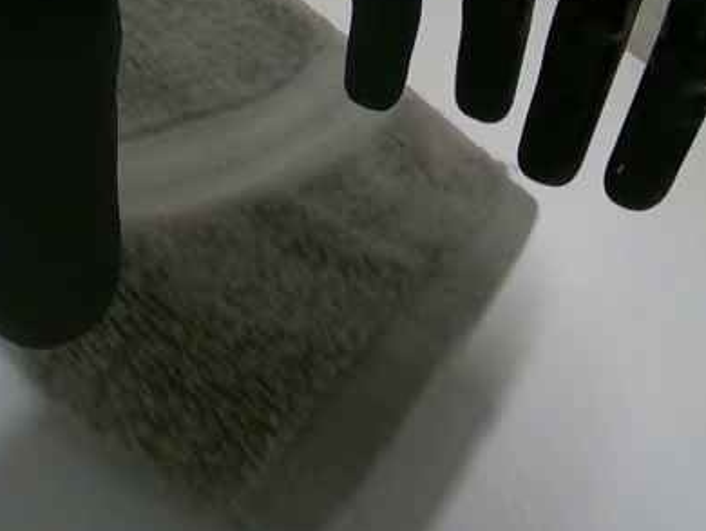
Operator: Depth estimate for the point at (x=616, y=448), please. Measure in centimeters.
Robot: approximately 26.4 centimeters
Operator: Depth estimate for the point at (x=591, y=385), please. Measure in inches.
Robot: approximately 11.0 inches
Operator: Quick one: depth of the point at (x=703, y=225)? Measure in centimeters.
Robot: approximately 43.3 centimeters
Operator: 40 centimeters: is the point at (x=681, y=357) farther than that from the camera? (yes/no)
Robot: no
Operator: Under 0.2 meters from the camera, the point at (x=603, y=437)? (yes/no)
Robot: no
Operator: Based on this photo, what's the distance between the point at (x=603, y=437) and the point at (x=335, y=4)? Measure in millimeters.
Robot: approximately 260 millimeters
